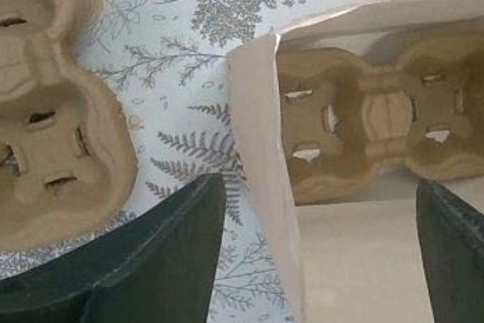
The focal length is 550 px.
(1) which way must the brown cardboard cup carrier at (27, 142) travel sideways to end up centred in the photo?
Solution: Right
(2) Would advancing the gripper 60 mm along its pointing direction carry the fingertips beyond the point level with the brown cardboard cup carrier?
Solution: No
